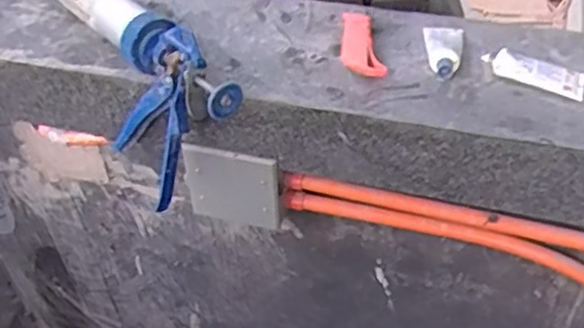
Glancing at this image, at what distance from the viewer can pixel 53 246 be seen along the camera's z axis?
45.92 inches

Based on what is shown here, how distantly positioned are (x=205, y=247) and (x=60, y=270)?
35.2 centimetres

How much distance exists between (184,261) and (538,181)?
25.20 inches

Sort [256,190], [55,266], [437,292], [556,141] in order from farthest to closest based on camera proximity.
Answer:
1. [55,266]
2. [437,292]
3. [256,190]
4. [556,141]

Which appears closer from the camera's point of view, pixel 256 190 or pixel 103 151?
pixel 256 190

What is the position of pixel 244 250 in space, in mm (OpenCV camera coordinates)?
(-76, 139, 1013)

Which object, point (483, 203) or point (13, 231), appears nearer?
point (483, 203)

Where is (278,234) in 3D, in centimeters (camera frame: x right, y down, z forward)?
(-2.0, 10.6, 95.7)

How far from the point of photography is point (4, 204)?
1.09 metres

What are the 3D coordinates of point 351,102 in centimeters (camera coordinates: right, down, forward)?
(6.4, -6.6, 67.9)

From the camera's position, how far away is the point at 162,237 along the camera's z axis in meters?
1.06

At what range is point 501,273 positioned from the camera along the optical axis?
0.85 metres

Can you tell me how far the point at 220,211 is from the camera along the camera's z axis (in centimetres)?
86.1

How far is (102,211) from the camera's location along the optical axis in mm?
1046

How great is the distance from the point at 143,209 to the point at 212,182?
0.24 meters

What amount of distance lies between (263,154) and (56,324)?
2.833 ft

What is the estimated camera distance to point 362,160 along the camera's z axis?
2.355 ft

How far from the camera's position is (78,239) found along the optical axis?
1.13 m

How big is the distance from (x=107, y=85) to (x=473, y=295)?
0.57 meters

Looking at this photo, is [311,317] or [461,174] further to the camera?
[311,317]

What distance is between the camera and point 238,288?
1.09 metres

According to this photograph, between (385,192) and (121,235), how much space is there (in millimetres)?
527

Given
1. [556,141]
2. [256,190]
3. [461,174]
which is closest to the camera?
[556,141]
